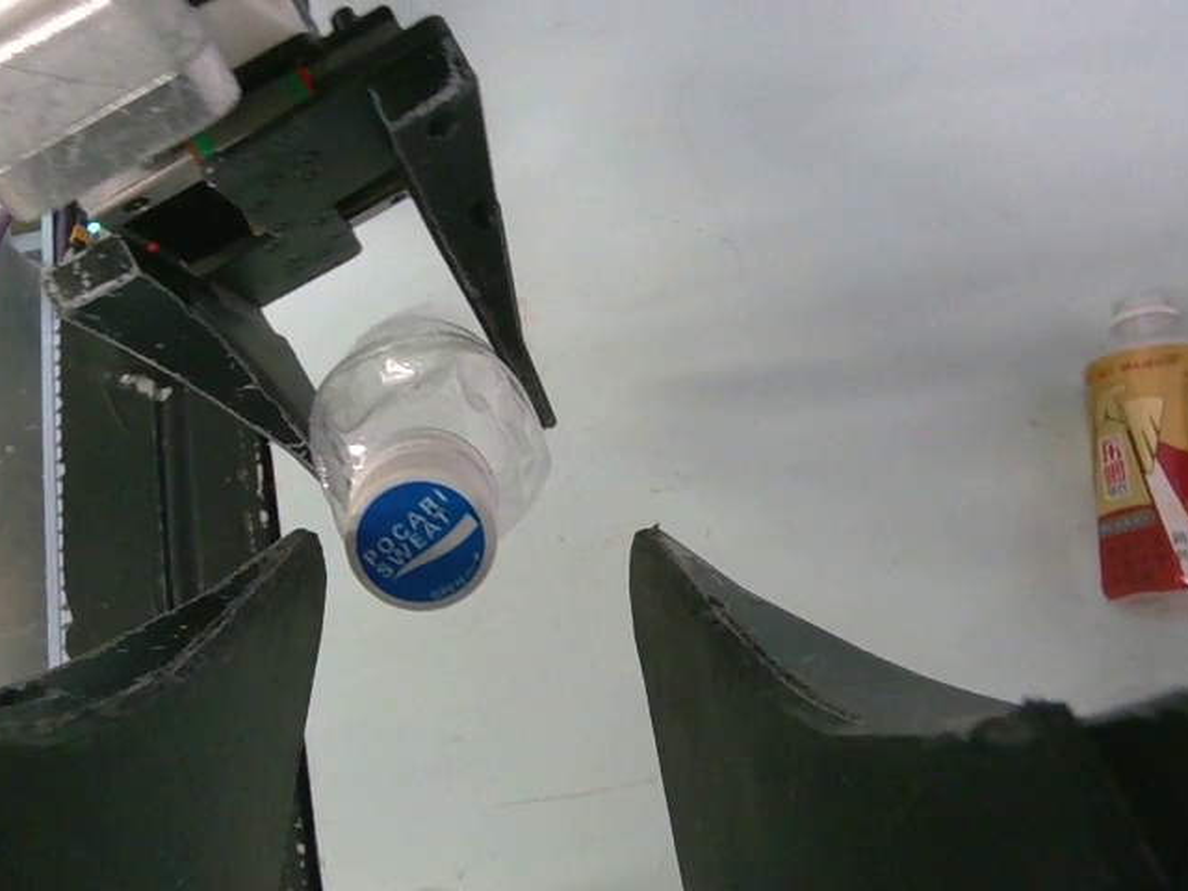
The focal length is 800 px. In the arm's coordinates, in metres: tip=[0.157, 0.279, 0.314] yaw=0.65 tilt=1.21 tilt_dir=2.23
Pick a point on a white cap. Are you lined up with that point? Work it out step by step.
White cap: pixel (420, 529)
Where the gripper would land if lowered straight down: (474, 545)
Offset right in the image ≈ -0.010 m
Offset up in the image ≈ 0.002 m
Image right, in the arm's axes = (cos(yaw), sin(yaw)) = (cos(0.65), sin(0.65)) = (0.796, 0.605)
Image up, in the arm's axes = (-sin(yaw), cos(yaw)) = (-0.605, 0.796)
Move = offset right × image right + offset up × image up = -0.010 × (0.796, 0.605) + 0.002 × (-0.605, 0.796) = (-0.009, -0.004) m
New position = tip + move = (0.157, 0.279) + (-0.009, -0.004) = (0.148, 0.275) m
Length of the move = √((-0.009)² + (-0.004)²) = 0.010 m
Lined up (within 0.02 m)? 0.010 < 0.02, so yes
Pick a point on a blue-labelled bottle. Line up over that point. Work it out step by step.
Blue-labelled bottle: pixel (429, 446)
Where the gripper would land if lowered straight down: (474, 545)
Offset right in the image ≈ -0.009 m
Offset up in the image ≈ 0.022 m
Image right, in the arm's axes = (cos(yaw), sin(yaw)) = (cos(0.65), sin(0.65)) = (0.796, 0.605)
Image up, in the arm's axes = (-sin(yaw), cos(yaw)) = (-0.605, 0.796)
Move = offset right × image right + offset up × image up = -0.009 × (0.796, 0.605) + 0.022 × (-0.605, 0.796) = (-0.020, 0.012) m
New position = tip + move = (0.157, 0.279) + (-0.020, 0.012) = (0.137, 0.291) m
Length of the move = √((-0.020)² + 0.012²) = 0.023 m
Lined up before moving (within 0.02 m)? 0.023 ≥ 0.02, so no
